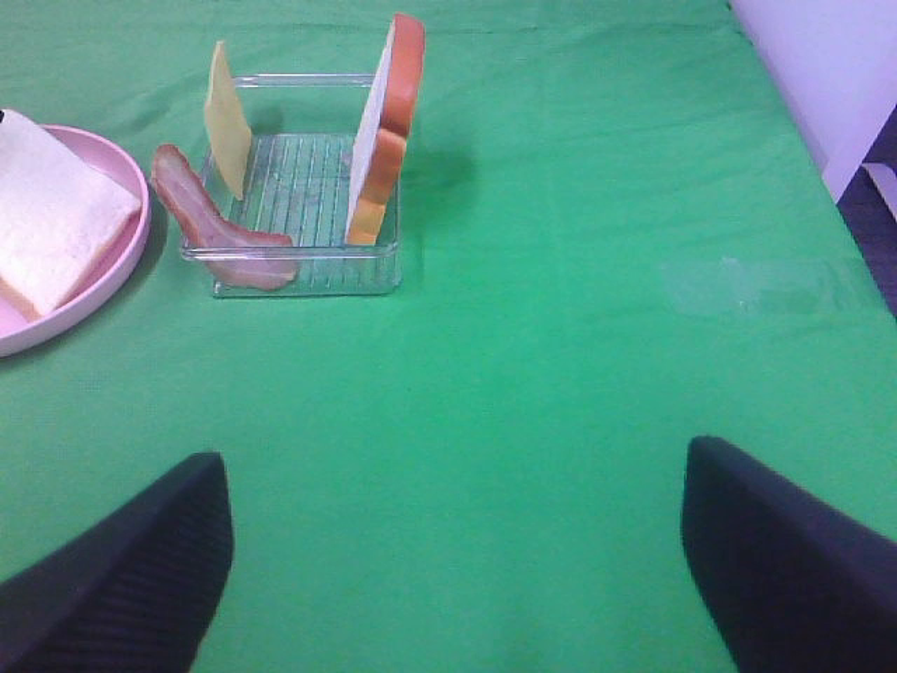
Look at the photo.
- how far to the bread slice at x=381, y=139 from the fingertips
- 32.9 centimeters
